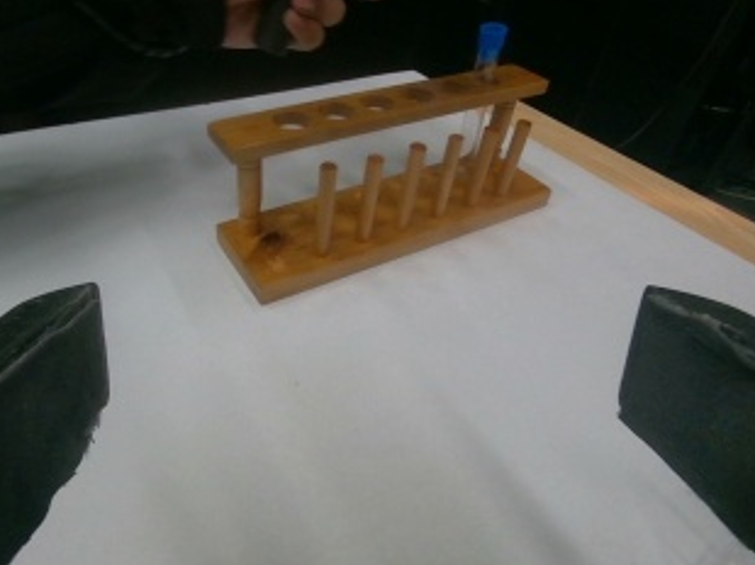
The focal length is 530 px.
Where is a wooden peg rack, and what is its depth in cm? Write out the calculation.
Pixel: (295, 244)
Edge pixels: (368, 90), (401, 255)
Size in pixels = √((401 - 368)² + (255 - 90)²) = 168 px
Actual size ≈ 10.5 cm
Depth = focal length × actual size / size in pixels = 530 × 10.5 / 168 = 33.1 cm
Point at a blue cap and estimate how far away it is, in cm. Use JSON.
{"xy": [493, 30], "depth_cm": 32.9}
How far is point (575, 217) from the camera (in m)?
0.391
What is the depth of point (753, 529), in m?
0.067
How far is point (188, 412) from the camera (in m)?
0.250
